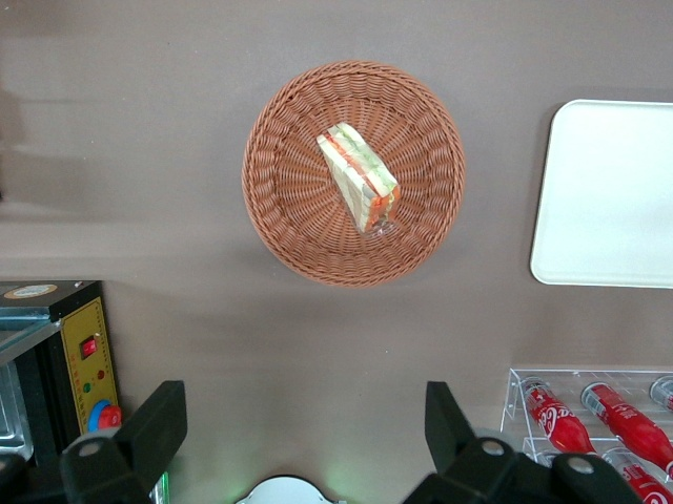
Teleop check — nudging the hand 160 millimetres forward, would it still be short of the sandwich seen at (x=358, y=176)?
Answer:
Yes
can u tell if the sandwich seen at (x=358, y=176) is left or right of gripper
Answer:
Right
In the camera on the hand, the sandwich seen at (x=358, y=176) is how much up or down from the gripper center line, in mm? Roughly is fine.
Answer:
93 millimetres up
